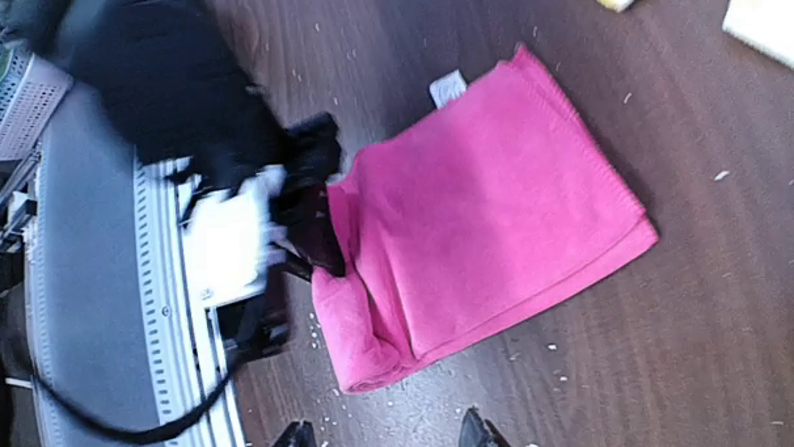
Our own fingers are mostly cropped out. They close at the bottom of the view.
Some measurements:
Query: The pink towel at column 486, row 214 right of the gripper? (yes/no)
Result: yes
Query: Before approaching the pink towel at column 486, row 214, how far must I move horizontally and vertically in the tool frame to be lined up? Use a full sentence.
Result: It's 64 mm to the right and 29 mm down in the gripper's frame.
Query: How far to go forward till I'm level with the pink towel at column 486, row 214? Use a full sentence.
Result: Ignoring sideways offset, the pink towel at column 486, row 214 is ahead of the fingertips along the tool axis by 188 mm.
